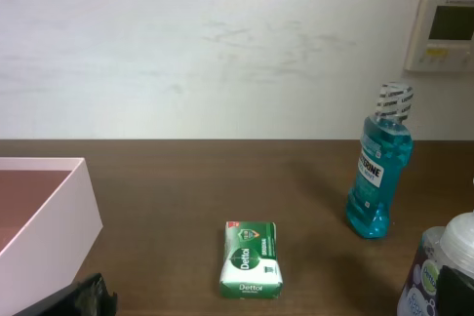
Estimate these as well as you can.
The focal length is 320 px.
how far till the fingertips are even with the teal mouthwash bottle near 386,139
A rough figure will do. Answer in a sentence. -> Projected onto the approach axis, the distance from the fingertips to the teal mouthwash bottle near 386,139 comes to 0.24 m.
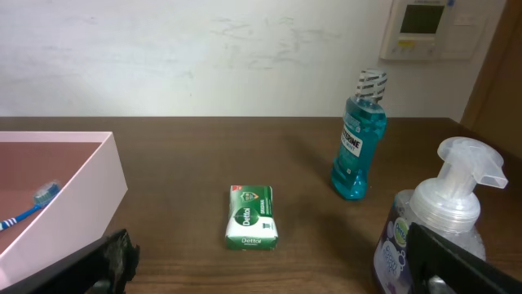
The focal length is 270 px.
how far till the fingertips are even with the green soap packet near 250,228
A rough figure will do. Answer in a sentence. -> Projected onto the approach axis, the distance from the fingertips to the green soap packet near 250,228 comes to 0.15 m.
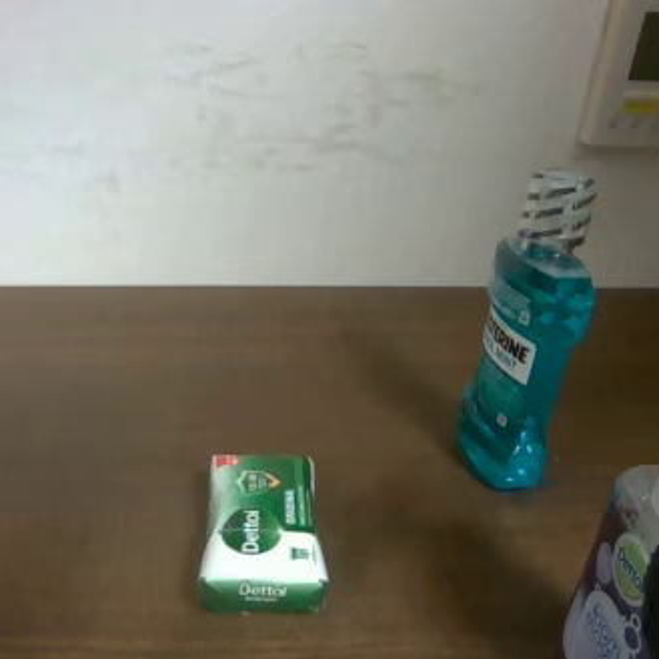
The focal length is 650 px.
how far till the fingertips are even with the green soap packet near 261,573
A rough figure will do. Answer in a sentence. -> Projected onto the approach axis, the distance from the fingertips to the green soap packet near 261,573 comes to 0.15 m.
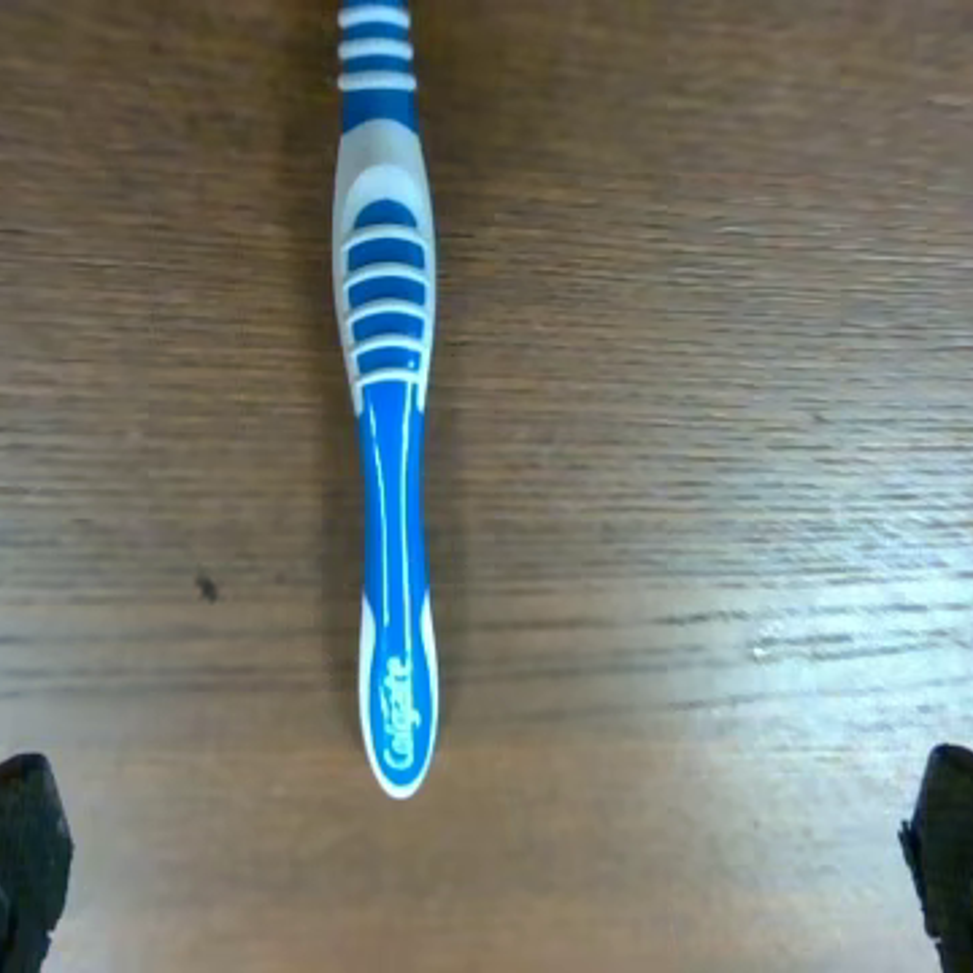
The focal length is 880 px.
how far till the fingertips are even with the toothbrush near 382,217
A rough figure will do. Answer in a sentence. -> Projected onto the approach axis, the distance from the fingertips to the toothbrush near 382,217 comes to 0.04 m.
